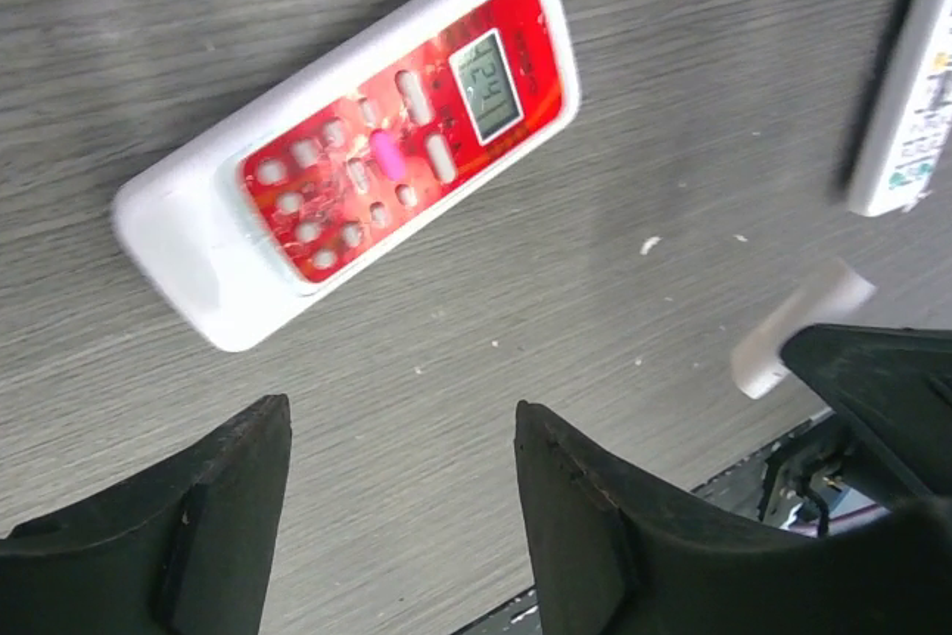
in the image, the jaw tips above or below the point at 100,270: below
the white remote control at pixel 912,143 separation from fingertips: 0.306 m
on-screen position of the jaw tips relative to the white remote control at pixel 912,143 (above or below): below
